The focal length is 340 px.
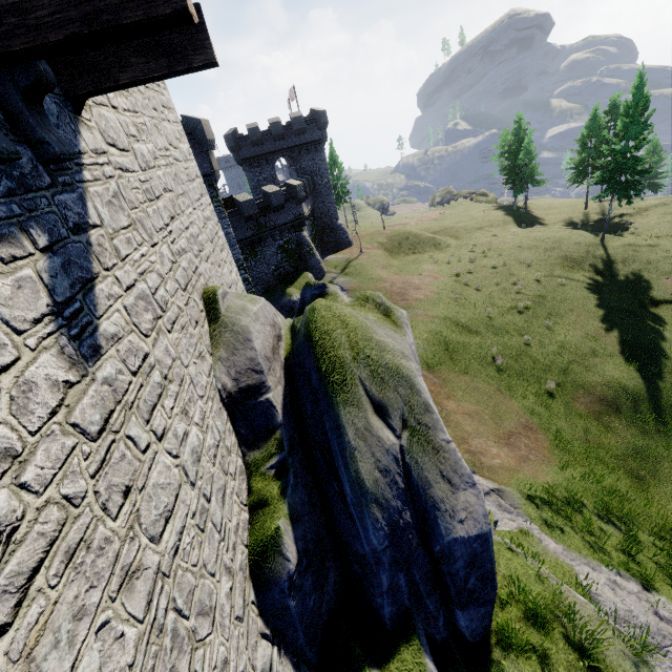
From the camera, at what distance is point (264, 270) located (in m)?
34.2

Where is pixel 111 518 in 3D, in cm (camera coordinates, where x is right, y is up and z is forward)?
(-185, -150, 277)

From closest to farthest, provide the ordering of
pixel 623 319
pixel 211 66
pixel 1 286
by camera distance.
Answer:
1. pixel 1 286
2. pixel 211 66
3. pixel 623 319

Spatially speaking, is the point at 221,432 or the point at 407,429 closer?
the point at 221,432

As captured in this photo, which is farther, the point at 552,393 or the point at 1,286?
the point at 552,393

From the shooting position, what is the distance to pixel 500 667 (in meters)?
6.85

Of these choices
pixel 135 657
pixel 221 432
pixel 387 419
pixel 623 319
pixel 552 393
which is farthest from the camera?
pixel 623 319

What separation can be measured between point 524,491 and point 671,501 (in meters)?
9.81

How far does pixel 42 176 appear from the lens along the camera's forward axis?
3119mm

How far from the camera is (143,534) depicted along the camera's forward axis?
3084mm

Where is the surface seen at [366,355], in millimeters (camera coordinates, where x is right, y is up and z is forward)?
(645, -404, 6996)

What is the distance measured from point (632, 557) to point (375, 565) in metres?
13.2

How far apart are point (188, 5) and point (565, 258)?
4175cm

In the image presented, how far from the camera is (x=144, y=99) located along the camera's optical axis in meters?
6.79

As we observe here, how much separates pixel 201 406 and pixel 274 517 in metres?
2.29

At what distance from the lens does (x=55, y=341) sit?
2707 millimetres

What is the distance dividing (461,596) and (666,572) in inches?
477

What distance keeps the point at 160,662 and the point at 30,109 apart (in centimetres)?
491

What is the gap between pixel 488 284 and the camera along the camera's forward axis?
32375mm

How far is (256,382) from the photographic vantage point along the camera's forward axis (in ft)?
22.3

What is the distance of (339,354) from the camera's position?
22.5 feet

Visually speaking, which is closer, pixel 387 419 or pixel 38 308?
pixel 38 308

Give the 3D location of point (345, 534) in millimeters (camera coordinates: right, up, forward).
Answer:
(189, -3775, 6375)
